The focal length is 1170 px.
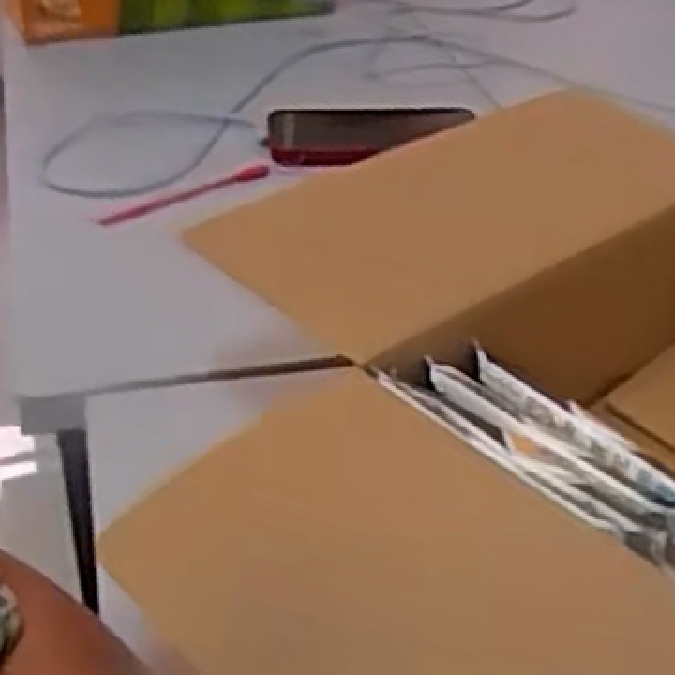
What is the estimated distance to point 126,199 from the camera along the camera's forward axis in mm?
831

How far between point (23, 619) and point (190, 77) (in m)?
0.69

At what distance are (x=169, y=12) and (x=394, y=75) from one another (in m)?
0.24

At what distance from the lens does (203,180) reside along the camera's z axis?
0.87 m

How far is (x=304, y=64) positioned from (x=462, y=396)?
24.57 inches

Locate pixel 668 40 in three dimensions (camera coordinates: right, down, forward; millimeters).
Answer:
(381, -342, 1327)

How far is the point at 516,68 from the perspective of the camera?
1054 millimetres

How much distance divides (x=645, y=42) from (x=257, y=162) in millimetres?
645

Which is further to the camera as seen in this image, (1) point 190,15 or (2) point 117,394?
(1) point 190,15

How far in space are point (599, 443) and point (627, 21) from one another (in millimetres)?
970

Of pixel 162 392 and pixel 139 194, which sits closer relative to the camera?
pixel 162 392

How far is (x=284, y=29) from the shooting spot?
1144 mm

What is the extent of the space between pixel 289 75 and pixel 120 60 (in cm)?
15.7

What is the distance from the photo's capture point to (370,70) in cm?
104.0

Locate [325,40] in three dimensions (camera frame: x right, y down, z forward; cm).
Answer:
(-1.2, -28.6, 112.3)

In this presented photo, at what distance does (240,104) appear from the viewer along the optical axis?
944 millimetres

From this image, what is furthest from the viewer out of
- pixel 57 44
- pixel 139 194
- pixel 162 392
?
pixel 57 44

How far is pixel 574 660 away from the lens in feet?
1.75

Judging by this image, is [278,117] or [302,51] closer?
[278,117]

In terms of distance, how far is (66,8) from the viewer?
42.43 inches

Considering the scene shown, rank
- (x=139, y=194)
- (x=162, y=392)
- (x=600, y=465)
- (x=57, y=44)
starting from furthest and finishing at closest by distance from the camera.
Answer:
1. (x=57, y=44)
2. (x=139, y=194)
3. (x=162, y=392)
4. (x=600, y=465)

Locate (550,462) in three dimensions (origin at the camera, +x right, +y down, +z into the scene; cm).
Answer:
(8.5, 4.9, 46.5)

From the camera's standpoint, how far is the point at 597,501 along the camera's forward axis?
0.44m
